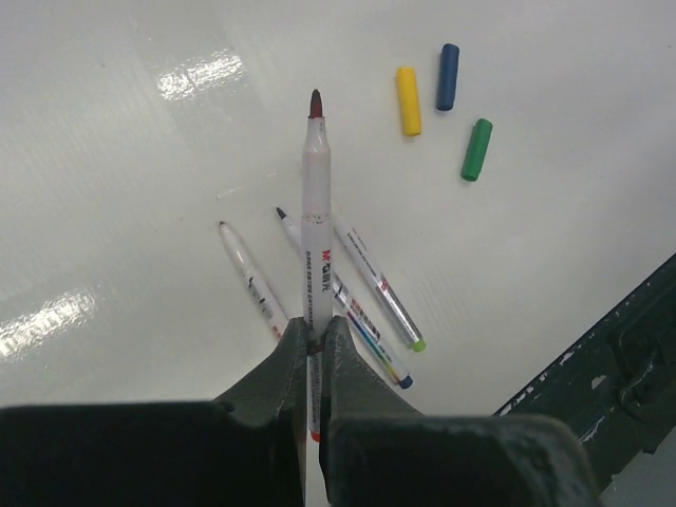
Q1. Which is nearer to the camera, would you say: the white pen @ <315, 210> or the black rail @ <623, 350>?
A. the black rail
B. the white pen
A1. B

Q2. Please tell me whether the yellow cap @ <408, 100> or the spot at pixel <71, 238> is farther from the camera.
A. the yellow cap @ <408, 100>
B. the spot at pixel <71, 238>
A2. A

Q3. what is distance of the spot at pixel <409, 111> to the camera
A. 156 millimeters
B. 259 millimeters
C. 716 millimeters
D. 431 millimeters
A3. B

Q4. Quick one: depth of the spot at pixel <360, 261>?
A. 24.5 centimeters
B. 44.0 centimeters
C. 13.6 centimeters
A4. A

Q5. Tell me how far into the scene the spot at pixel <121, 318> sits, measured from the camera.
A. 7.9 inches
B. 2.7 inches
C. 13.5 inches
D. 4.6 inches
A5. A

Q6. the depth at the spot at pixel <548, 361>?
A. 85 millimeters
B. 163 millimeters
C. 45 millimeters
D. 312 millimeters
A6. D

